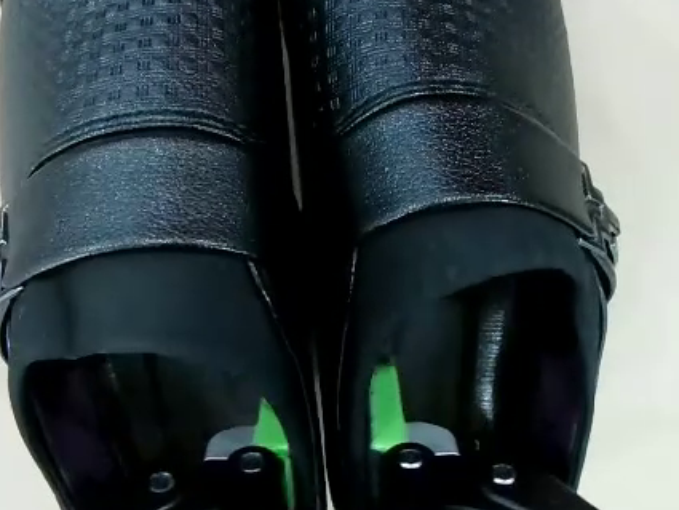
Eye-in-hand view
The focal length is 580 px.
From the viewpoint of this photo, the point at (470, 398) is 13.2 cm away.
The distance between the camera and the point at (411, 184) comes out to 10.6 cm.
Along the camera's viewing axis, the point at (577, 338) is 11.5 cm out.
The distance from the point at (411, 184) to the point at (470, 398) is 5.7 cm.
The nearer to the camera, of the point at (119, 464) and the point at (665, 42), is the point at (119, 464).
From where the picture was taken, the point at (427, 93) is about 11.5 cm away.
